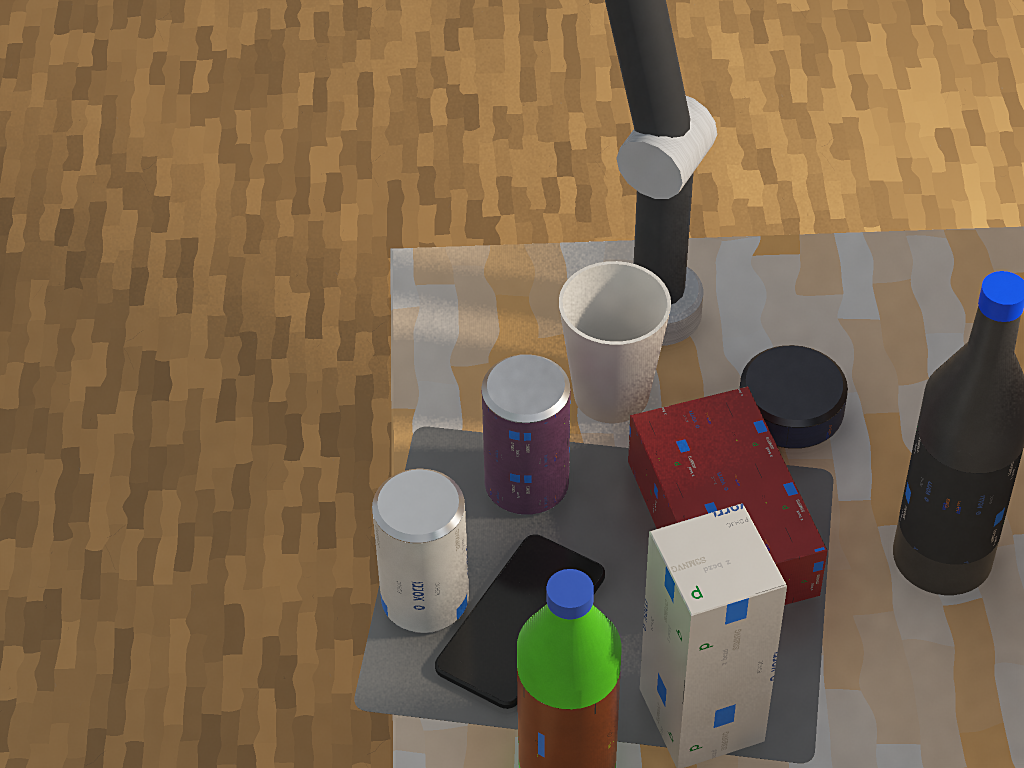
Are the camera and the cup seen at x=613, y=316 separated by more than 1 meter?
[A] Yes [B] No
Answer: A
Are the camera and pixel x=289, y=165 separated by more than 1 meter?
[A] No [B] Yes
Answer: B
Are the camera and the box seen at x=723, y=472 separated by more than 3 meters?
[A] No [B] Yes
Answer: A
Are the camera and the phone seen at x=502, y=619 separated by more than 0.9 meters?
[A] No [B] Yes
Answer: B
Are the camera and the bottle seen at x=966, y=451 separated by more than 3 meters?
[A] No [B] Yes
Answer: A
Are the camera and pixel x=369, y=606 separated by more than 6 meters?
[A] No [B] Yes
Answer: A
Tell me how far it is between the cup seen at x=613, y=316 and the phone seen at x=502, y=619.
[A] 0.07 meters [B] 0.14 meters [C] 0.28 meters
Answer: C
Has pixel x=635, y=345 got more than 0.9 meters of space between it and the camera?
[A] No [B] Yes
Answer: B
